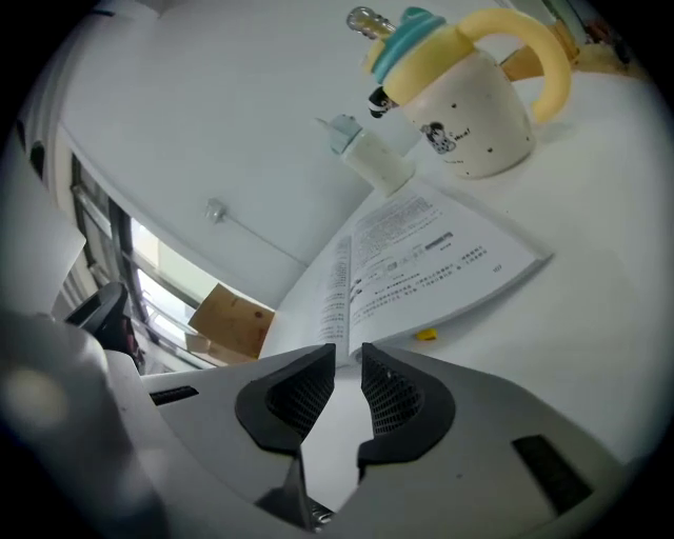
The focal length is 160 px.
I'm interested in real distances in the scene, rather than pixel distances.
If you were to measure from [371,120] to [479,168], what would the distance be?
0.520 m

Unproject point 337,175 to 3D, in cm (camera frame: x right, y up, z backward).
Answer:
(-2.4, 34.1, -54.1)

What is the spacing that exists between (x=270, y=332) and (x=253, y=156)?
2.421 ft

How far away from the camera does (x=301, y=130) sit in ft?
1.471

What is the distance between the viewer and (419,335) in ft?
0.365

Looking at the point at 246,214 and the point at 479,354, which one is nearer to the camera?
the point at 479,354

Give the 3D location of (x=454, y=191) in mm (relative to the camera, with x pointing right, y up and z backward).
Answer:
(129, 90, -155)

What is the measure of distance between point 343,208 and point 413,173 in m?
0.368

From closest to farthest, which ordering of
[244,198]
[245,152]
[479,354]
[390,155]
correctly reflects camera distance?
[479,354], [390,155], [245,152], [244,198]

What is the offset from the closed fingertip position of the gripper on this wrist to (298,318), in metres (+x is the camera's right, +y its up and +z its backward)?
(-0.118, -0.087, -0.311)

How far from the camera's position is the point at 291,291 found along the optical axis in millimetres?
716

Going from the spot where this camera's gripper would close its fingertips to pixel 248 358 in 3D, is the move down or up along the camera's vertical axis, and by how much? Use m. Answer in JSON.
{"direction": "down", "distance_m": 0.433}

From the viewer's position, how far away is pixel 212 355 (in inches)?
26.95

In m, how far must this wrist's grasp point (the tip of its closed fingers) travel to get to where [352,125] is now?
0.326

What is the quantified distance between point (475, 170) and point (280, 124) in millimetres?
627

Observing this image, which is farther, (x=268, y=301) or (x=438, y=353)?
(x=268, y=301)

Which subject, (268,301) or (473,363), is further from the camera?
(268,301)

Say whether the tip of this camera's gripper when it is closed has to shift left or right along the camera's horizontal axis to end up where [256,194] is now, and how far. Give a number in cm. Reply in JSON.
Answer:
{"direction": "left", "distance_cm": 34.7}

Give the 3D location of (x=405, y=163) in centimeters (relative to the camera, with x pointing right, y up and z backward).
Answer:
(11.9, 20.0, -26.4)

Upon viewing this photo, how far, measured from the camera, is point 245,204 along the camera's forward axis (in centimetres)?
58.2

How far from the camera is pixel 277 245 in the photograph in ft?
2.256

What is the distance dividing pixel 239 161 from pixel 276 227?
1.020ft

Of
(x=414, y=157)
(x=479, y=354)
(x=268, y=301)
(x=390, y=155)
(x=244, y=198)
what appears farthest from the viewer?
(x=268, y=301)

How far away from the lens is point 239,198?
566 mm

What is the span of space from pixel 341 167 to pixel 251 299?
930 mm

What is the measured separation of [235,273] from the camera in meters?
0.749

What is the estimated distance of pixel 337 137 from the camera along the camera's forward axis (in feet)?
0.768
